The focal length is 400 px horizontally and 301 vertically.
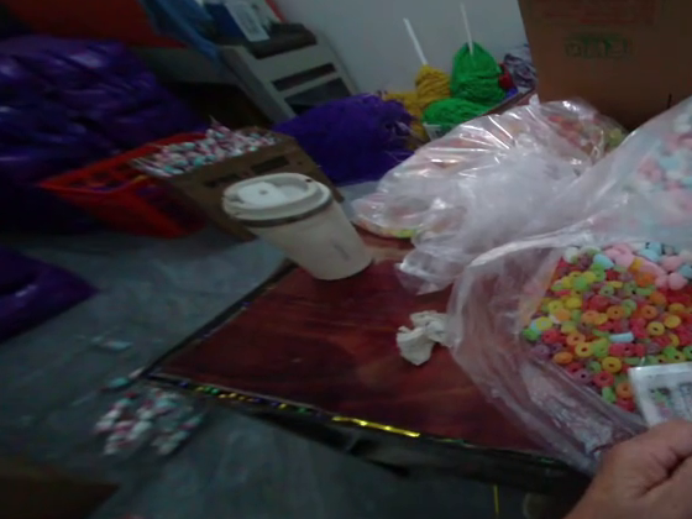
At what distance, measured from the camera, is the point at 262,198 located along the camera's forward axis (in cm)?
49.8

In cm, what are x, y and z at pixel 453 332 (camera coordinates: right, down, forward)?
(6.7, 7.3, 31.3)

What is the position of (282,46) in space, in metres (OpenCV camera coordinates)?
(-0.274, -1.332, 2.329)

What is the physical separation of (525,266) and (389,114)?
6.783 ft

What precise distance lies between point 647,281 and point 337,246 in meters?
0.344

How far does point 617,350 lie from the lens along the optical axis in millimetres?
307

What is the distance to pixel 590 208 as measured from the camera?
36.3 cm

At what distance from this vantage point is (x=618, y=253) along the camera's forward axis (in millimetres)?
370

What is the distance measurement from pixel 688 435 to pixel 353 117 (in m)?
2.259

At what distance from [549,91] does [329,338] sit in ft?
1.914

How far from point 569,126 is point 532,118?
0.195 ft

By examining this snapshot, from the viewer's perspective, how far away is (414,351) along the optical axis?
1.352ft

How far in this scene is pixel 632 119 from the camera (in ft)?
1.780

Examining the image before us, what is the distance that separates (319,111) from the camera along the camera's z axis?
2.421 meters

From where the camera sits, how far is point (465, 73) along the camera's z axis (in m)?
1.803

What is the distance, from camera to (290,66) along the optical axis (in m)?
2.415

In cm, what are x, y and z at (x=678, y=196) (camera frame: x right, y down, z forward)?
(34.3, -9.9, 35.9)
